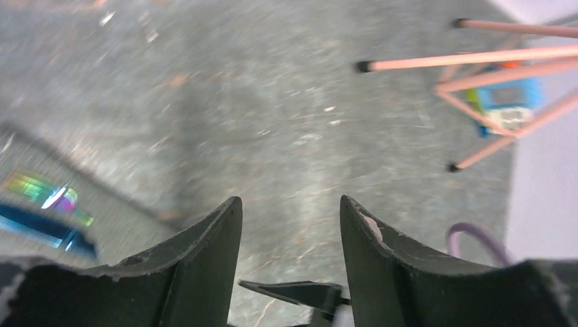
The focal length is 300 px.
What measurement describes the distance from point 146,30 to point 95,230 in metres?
0.238

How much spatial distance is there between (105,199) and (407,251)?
35.4cm

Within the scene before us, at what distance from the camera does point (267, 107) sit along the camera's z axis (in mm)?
427

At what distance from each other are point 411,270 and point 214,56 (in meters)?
0.388

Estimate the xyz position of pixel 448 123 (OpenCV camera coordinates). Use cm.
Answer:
(33.0, -8.7, 62.6)

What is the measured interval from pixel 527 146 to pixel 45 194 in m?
0.994

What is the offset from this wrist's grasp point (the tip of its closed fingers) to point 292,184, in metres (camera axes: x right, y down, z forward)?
(0.001, 0.013, 0.303)

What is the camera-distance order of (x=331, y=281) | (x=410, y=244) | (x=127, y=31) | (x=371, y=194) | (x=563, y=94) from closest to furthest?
(x=410, y=244) < (x=127, y=31) < (x=331, y=281) < (x=371, y=194) < (x=563, y=94)

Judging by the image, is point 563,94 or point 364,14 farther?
point 563,94

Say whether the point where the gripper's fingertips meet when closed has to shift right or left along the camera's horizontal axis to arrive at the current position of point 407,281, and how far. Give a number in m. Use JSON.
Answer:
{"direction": "right", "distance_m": 0.026}

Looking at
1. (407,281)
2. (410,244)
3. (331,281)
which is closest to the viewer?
(407,281)

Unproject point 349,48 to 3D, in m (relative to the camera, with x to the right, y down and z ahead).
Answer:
(0.093, -0.195, 0.492)

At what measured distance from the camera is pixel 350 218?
121mm

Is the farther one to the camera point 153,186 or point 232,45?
point 232,45

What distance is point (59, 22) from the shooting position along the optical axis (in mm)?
309

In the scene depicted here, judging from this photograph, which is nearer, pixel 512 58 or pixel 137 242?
pixel 137 242

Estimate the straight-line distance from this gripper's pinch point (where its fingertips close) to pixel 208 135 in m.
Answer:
0.270

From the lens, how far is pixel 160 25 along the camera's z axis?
13.98 inches

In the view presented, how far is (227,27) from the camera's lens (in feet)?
1.294

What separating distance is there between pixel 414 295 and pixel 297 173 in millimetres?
397

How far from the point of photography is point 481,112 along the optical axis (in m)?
0.653

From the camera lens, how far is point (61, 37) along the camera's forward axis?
0.311 meters

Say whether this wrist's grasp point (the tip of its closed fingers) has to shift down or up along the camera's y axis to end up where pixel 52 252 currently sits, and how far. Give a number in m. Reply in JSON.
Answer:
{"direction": "down", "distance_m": 0.072}

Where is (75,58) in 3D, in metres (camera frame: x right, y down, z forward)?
(-0.238, -0.116, 0.317)

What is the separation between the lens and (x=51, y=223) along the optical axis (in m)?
0.299

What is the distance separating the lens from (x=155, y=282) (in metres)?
0.056

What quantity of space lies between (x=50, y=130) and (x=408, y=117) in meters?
0.548
